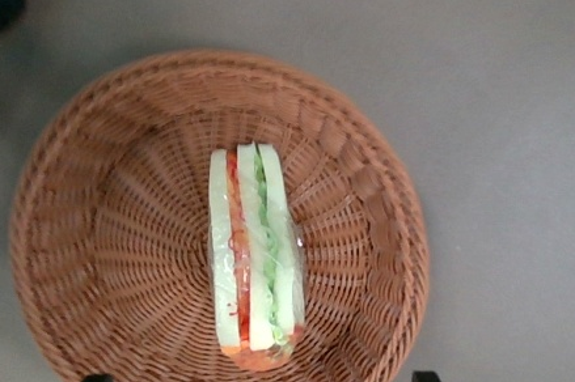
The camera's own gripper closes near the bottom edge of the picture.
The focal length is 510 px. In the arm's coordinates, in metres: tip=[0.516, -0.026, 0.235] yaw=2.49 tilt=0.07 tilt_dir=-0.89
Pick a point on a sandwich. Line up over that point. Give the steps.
Sandwich: at (254, 249)
Spot straight below the gripper: (330, 239)
Gap right in the image ≈ -0.041 m
Gap up in the image ≈ 0.010 m
Image right, in the arm's axes = (cos(yaw), sin(yaw)) = (cos(2.49), sin(2.49)) = (-0.795, 0.606)
Image up, in the arm's axes = (-sin(yaw), cos(yaw)) = (-0.606, -0.795)
Move = gap right × image right + gap up × image up = -0.041 × (-0.795, 0.606) + 0.010 × (-0.606, -0.795) = (0.027, -0.033) m
Goal = tip + move = (0.516, -0.026) + (0.027, -0.033) = (0.543, -0.059) m
Length of the move = √(0.027² + (-0.033)²) = 0.043 m
Lined up before moving (within 0.02 m)? 0.043 ≥ 0.02, so no
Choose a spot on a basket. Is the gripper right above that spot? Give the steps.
Basket: at (102, 246)
Spot straight below the gripper: (330, 239)
Gap right in the image ≈ -0.178 m
Gap up in the image ≈ -0.007 m
Image right, in the arm's axes = (cos(yaw), sin(yaw)) = (cos(2.49), sin(2.49)) = (-0.795, 0.606)
Image up, in the arm's axes = (-sin(yaw), cos(yaw)) = (-0.606, -0.795)
Move = gap right × image right + gap up × image up = -0.178 × (-0.795, 0.606) + (-0.007) × (-0.606, -0.795) = (0.146, -0.102) m
Goal = tip + move = (0.516, -0.026) + (0.146, -0.102) = (0.662, -0.128) m
Length of the move = √(0.146² + (-0.102)²) = 0.178 m
Lined up (within 0.02 m)? 0.178 ≥ 0.02, so no
